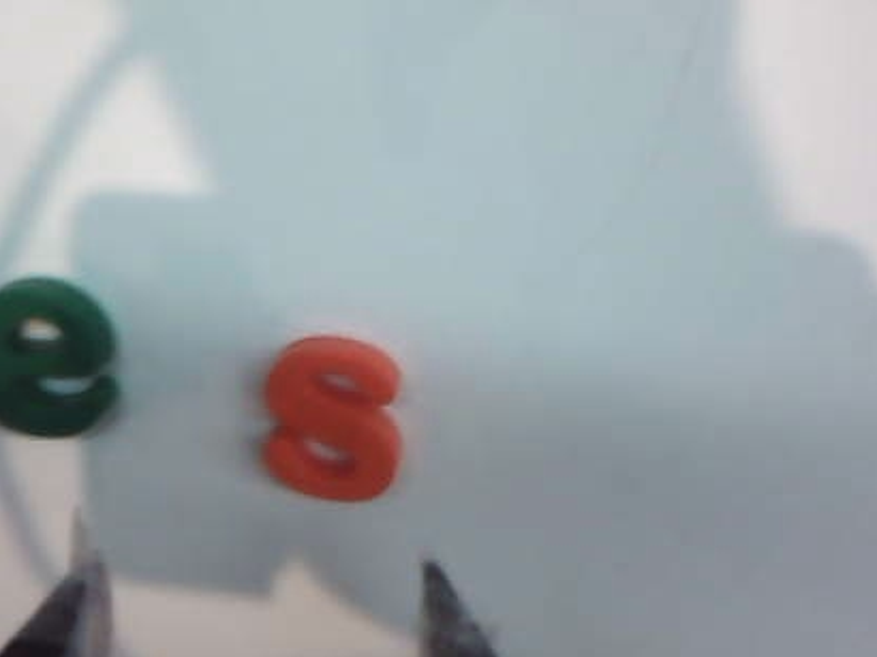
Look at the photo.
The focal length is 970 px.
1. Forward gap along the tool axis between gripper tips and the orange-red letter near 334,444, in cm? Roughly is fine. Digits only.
4
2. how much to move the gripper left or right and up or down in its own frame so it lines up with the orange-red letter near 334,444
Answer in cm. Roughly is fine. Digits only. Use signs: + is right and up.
(1, -2)
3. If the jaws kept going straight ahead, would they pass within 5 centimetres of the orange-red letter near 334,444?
Yep
